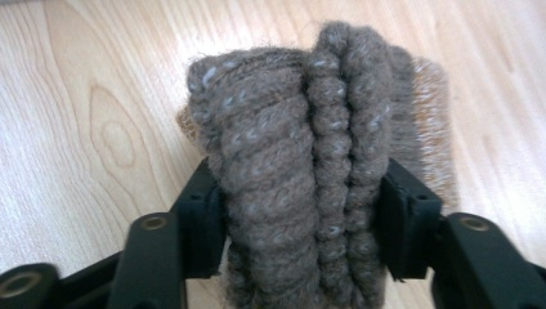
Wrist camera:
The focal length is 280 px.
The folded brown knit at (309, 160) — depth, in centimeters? Approximately 7.9 cm.
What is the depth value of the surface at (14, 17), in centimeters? Approximately 13.7 cm.
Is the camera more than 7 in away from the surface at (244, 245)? No.
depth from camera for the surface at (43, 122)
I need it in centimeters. Approximately 13.3 cm.
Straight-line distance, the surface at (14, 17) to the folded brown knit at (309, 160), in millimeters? Approximately 163 mm.
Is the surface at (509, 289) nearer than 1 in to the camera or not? No.
